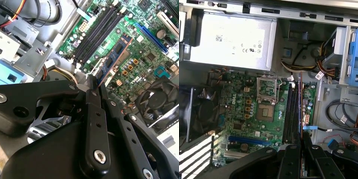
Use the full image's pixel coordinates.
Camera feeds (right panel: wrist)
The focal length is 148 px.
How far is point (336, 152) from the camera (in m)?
0.106
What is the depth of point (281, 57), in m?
0.352
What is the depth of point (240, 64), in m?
0.227
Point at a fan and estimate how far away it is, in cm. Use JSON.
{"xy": [193, 112], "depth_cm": 24.3}
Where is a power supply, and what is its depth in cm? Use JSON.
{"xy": [227, 40], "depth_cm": 22.6}
